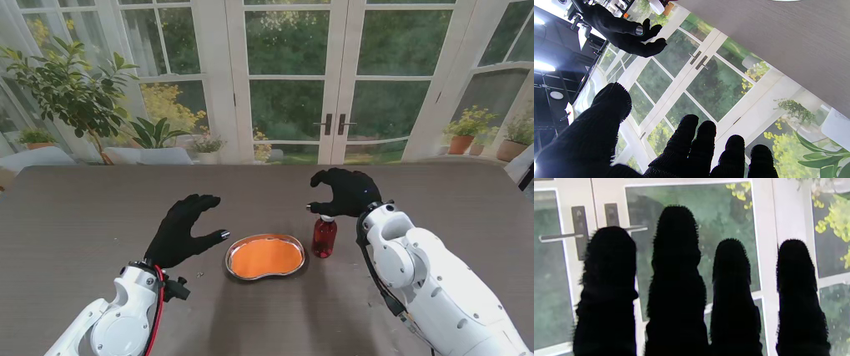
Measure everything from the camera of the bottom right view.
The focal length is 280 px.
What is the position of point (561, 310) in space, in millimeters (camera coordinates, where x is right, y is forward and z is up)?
(-168, 387, -55)

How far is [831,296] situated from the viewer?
551 millimetres

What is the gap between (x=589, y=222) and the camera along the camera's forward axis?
0.38 meters

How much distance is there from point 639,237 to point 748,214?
0.618ft

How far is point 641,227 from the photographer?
0.41 meters

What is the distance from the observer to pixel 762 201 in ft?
1.55

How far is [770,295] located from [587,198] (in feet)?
1.11

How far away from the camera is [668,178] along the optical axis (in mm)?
413

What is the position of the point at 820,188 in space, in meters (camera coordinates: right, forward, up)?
(0.251, 0.508, 0.152)

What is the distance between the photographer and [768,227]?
1.579 ft

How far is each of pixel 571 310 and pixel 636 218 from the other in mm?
148

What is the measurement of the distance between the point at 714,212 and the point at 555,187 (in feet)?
0.75

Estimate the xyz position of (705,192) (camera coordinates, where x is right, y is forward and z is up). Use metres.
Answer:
(0.023, 0.436, 0.121)

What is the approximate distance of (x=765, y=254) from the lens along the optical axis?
485mm

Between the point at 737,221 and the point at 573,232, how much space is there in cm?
24.7

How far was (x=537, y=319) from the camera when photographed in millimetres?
380

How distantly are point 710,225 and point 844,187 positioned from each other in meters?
0.31

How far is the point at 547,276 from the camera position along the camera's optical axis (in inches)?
14.84
